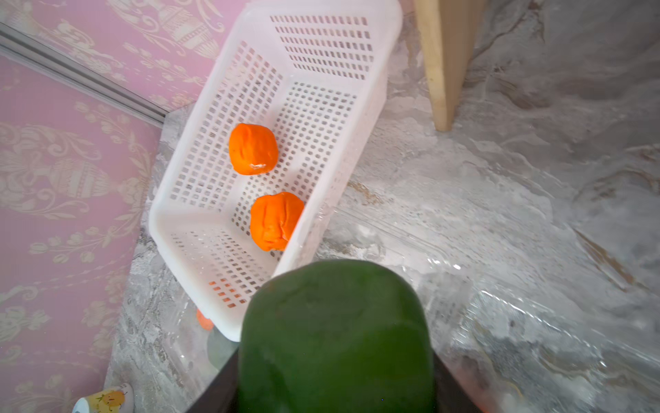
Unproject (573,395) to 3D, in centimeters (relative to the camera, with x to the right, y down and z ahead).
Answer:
(19.4, 14.3, 18.4)

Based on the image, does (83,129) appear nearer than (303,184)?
No

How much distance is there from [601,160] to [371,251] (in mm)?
225

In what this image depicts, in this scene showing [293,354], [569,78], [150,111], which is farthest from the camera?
[150,111]

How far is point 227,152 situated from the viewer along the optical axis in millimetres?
386

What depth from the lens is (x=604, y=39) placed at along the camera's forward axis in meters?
0.221

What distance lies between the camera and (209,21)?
38.7 cm

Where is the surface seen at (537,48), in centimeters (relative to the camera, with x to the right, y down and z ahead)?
(22.1, -15.3, 24.6)

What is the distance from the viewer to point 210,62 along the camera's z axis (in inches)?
18.53

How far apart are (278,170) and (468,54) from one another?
0.940ft

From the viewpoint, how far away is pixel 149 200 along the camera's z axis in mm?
569

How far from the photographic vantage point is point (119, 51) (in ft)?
1.530

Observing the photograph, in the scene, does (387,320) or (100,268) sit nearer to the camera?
(387,320)

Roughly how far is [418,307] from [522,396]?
218mm

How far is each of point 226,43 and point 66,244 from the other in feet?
1.770

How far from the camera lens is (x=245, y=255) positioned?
1.128 feet

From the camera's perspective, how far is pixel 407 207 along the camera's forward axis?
0.275m

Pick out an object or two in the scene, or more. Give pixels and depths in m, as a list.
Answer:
- round green fruit [336, 339]: 0.067 m
